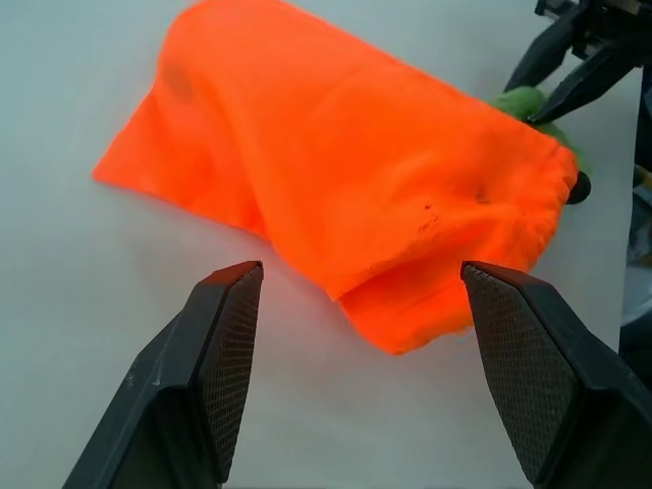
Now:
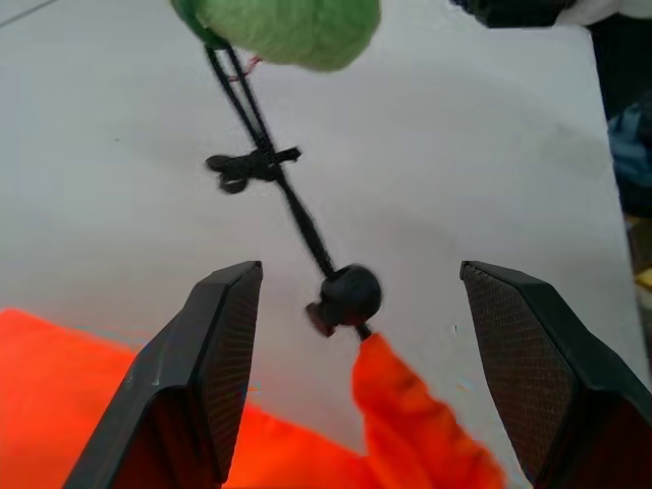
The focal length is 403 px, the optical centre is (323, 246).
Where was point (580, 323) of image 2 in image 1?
on the gripper
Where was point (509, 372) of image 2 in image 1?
on the gripper
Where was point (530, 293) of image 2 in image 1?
on the gripper
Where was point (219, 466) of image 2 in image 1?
on the gripper
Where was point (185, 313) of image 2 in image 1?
on the gripper
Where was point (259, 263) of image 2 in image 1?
on the gripper
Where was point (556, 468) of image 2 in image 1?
on the gripper
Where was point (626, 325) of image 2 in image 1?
[620, 131]
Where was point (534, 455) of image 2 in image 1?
on the gripper
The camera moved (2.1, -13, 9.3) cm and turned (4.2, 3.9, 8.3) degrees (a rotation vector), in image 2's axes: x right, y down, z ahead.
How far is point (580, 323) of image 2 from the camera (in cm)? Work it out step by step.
In image 1: it moves with the camera, so can't triangulate
Depth by eye ≈ 6.9 cm
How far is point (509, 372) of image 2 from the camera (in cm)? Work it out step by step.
In image 1: it moves with the camera, so can't triangulate
Depth by eye ≈ 7.9 cm
